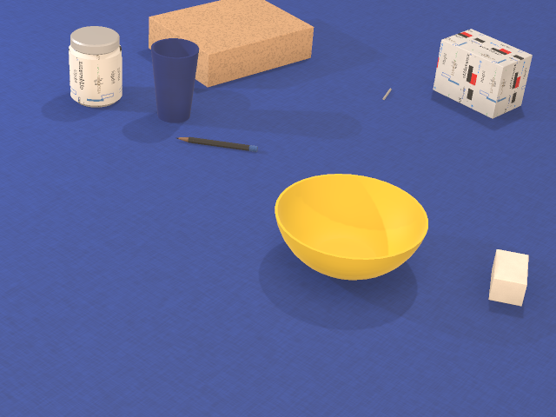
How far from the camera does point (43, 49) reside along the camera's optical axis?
5.335 feet

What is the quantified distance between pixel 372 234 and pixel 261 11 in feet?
1.875

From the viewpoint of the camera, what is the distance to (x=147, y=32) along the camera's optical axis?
170.6 cm

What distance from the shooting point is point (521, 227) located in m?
1.297

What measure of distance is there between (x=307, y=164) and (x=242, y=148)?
0.090 m

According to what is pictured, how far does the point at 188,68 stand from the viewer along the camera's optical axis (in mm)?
1411

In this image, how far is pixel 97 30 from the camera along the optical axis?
57.68 inches

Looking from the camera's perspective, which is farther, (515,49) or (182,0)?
(182,0)

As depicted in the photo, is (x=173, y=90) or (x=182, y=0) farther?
(x=182, y=0)

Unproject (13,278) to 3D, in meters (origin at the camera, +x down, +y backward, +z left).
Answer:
(0.076, -1.139, 0.289)

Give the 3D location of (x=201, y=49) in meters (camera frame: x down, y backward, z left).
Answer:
(-0.234, -1.539, 0.114)

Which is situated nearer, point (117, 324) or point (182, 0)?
point (117, 324)

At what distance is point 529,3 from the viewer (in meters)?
1.936

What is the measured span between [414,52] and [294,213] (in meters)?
0.592

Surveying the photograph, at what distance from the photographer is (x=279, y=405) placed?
1.003 metres

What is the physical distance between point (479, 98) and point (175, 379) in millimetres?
733

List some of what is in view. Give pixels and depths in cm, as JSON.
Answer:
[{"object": "jar", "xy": [95, 66], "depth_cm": 143.8}, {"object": "box", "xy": [481, 73], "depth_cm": 152.2}]

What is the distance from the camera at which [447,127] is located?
1505mm
